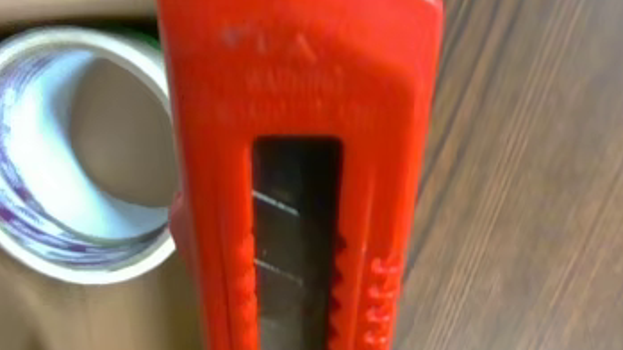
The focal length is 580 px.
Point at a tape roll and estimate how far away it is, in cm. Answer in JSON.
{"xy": [88, 236], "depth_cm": 23.4}
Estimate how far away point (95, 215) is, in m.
0.258
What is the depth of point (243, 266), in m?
0.066
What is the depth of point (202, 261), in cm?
6.6
